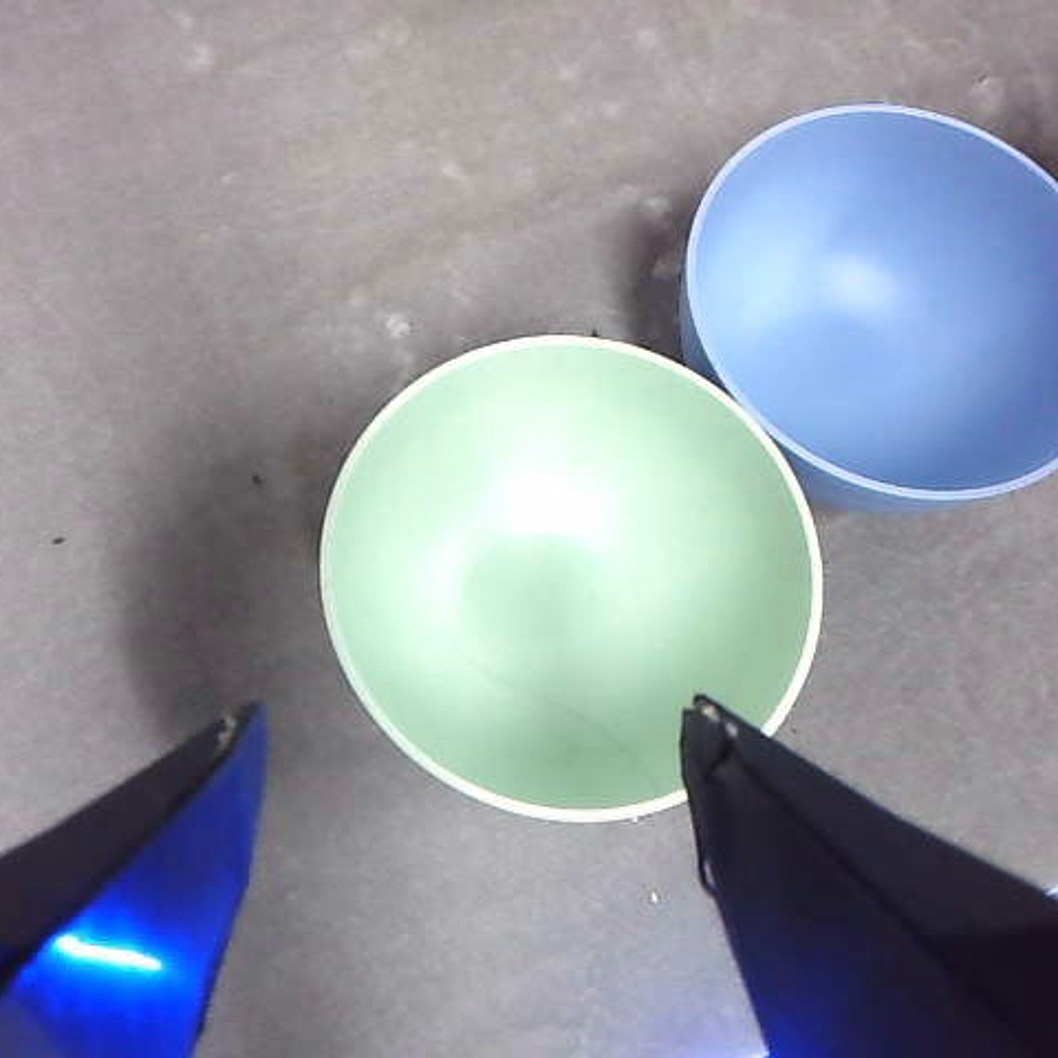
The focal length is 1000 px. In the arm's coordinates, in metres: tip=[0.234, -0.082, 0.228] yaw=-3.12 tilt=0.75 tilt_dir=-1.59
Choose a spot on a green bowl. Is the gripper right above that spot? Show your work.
Green bowl: pixel (571, 569)
Where the gripper would land: (457, 861)
Offset right in the picture ≈ 0.042 m
Offset up in the picture ≈ 0.101 m
Picture right, in the arm's axes = (cos(yaw), sin(yaw)) = (cos(-3.12), sin(-3.12)) = (-1.000, -0.022)
Picture up, in the arm's axes = (-sin(yaw), cos(yaw)) = (0.022, -1.000)
Move = offset right × picture right + offset up × picture up = 0.042 × (-1.000, -0.022) + 0.101 × (0.022, -1.000) = (-0.040, -0.102) m
Target = tip + move = (0.234, -0.082) + (-0.040, -0.102) = (0.194, -0.184) m
Distance to move = √((-0.040)² + (-0.102)²) = 0.110 m
Lined up (within 0.02 m)? 0.110 ≥ 0.02, so no
